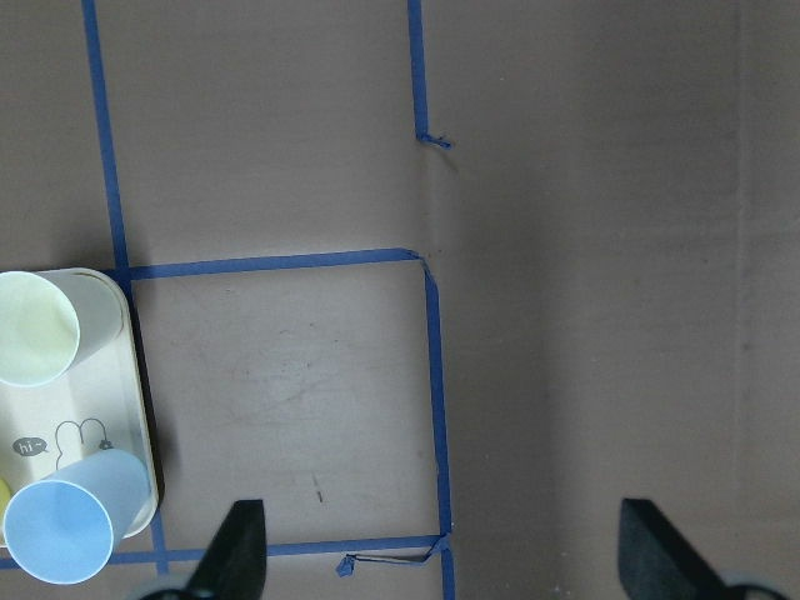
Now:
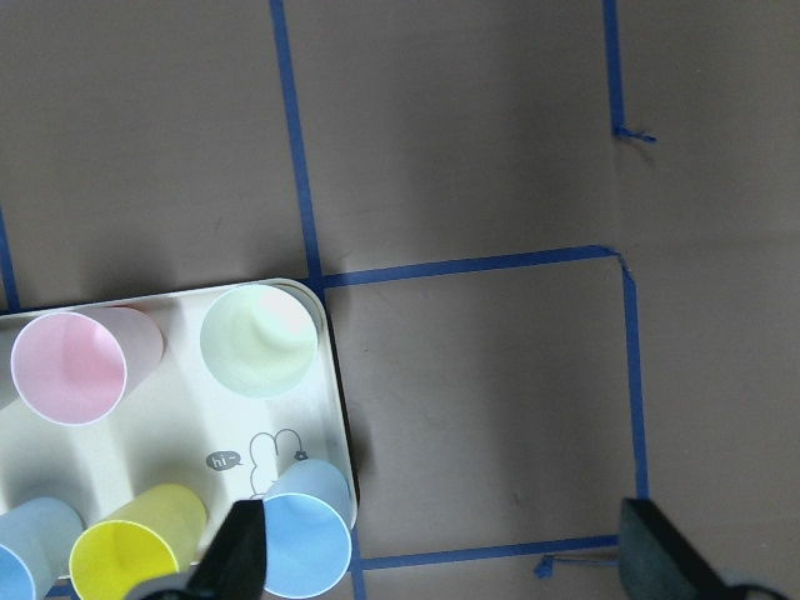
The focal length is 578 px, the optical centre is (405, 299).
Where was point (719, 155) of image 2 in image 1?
[520, 168]
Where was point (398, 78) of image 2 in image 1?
[205, 76]
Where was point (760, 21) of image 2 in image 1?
[561, 39]
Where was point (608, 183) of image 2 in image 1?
[411, 189]
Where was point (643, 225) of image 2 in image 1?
[445, 232]
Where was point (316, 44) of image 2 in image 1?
[125, 39]
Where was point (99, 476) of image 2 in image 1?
out of view
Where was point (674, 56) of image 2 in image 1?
[476, 69]
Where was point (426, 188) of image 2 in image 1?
[232, 185]
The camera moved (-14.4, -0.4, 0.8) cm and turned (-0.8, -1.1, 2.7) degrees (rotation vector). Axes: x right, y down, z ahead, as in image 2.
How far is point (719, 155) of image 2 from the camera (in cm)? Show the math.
In image 1: (520, 168)
Lens distortion: small
Corrected for the turn = (520, 168) rotated by (0.8, 1.1, -2.7) degrees = (525, 153)
Shift in x = 525 - 719 = -194 px
Pixels from centre = 525 - 405 = 120 px
Depth = (focal length * move right - pixels from centre * move ahead) / shift = (578 * (-14.4) - 120 * 0.8) / (-194) = (-8323.2 - 96) / (-194) = -8419.2 / (-194) = 43.4 cm
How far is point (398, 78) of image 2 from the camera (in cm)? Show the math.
In image 1: (205, 76)
Lens distortion: small
Corrected for the turn = (205, 76) rotated by (0.8, 1.1, -2.7) degrees = (206, 78)
Shift in x = 206 - 398 = -192 px
Pixels from centre = 206 - 405 = -199 px
Depth = (focal length * move right - pixels from centre * move ahead) / shift = (578 * (-14.4) - (-199) * 0.8) / (-192) = (-8323.2 - (-159.2)) / (-192) = -8164 / (-192) = 42.5 cm
